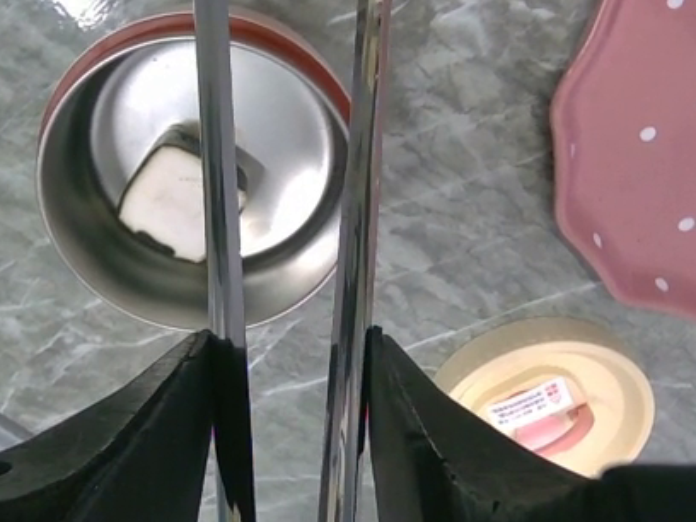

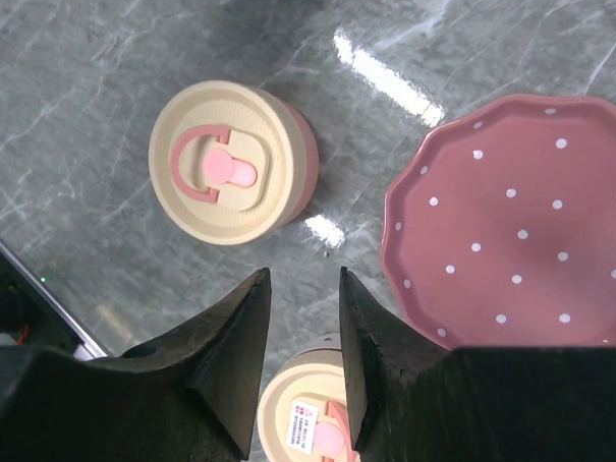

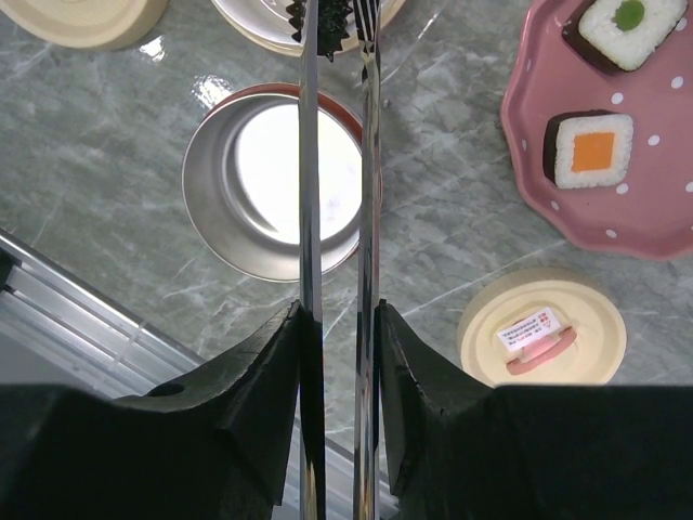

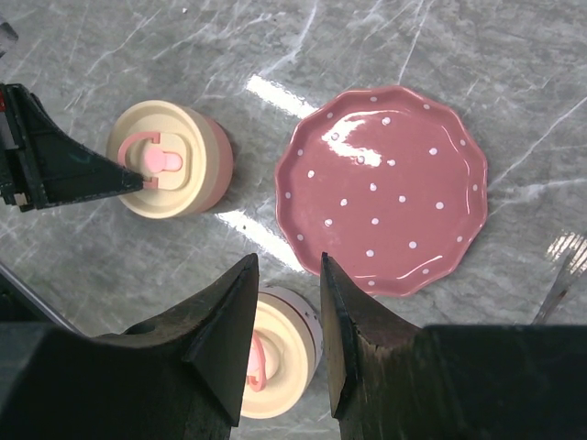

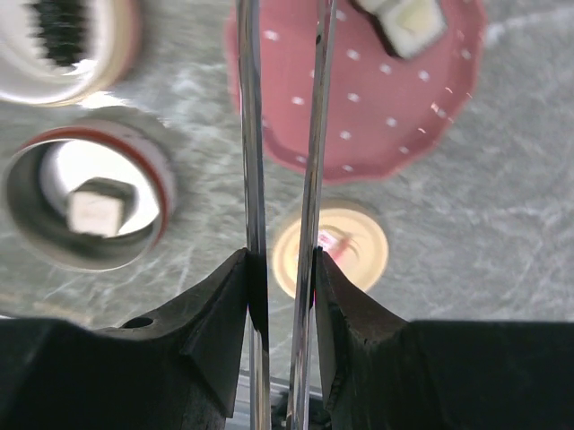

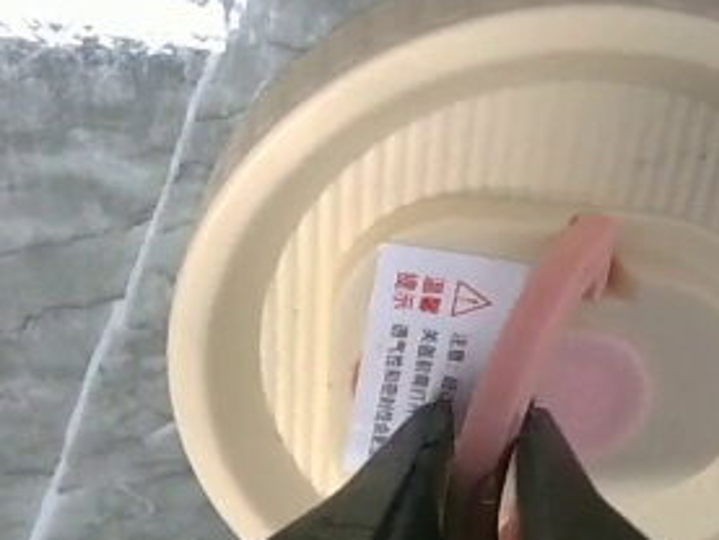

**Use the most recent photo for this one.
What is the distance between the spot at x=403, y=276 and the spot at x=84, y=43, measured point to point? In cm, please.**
Best guess: 5.3 cm.

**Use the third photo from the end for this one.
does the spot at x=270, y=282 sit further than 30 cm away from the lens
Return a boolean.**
true

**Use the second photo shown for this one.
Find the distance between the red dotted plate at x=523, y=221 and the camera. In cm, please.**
The depth is 27.3 cm.

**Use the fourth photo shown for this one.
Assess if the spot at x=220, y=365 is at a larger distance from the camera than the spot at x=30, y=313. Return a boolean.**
false

